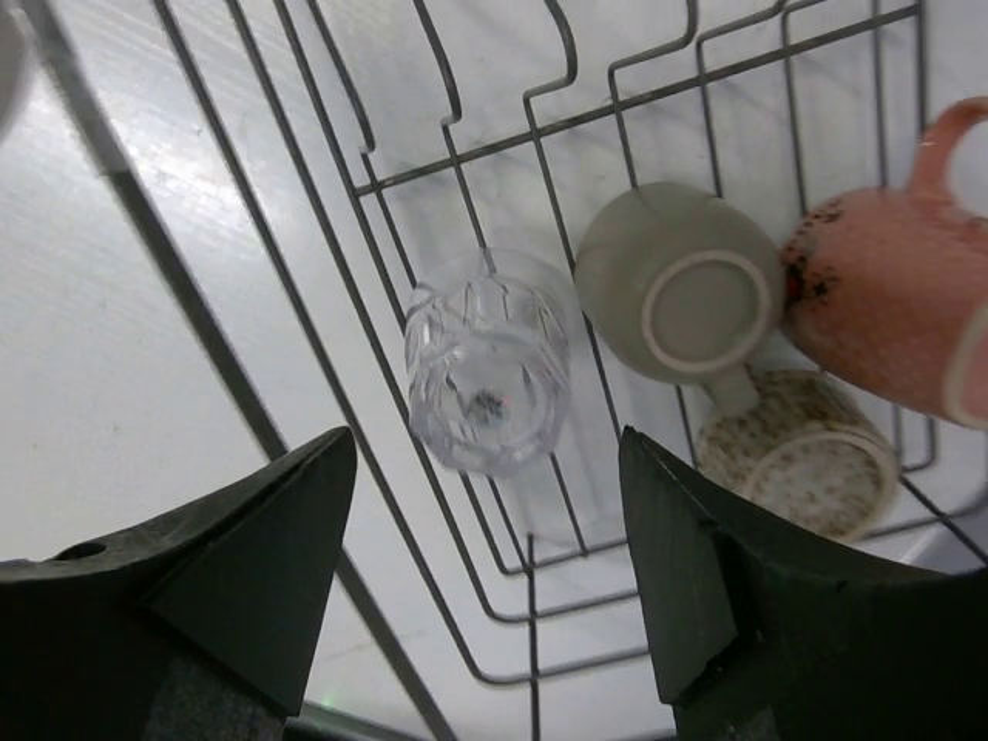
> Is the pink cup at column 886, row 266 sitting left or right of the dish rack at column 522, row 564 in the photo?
right
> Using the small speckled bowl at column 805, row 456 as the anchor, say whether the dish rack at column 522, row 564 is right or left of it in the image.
left
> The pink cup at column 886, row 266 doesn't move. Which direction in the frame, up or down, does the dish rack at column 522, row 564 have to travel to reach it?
up
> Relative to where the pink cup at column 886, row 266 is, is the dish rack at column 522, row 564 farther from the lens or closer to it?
farther
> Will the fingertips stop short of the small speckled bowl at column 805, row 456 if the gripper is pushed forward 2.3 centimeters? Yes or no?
yes
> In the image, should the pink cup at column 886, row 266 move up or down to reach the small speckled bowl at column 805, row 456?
down
